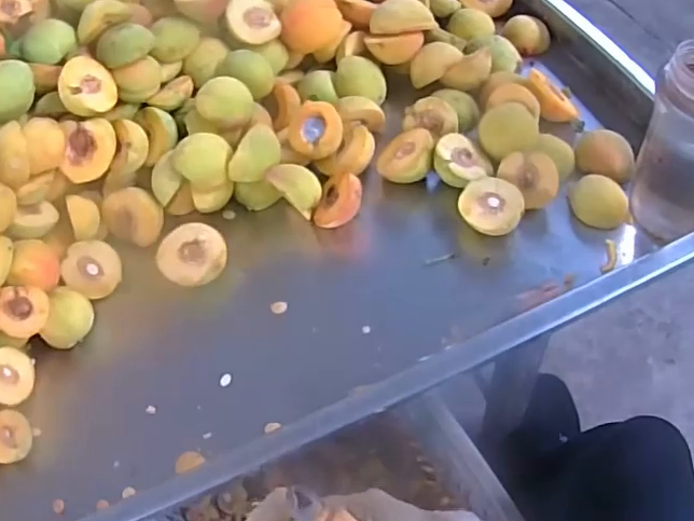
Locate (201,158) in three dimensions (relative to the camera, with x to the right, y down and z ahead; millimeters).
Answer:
(-141, -105, 651)

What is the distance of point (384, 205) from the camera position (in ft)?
2.31

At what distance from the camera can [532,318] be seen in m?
0.53

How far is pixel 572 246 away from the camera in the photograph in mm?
635

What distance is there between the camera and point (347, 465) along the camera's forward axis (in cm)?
89.3

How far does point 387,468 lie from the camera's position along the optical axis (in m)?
0.88

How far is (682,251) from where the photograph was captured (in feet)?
1.86

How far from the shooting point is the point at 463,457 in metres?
0.68

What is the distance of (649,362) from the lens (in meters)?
0.99

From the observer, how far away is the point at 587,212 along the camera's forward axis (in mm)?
641
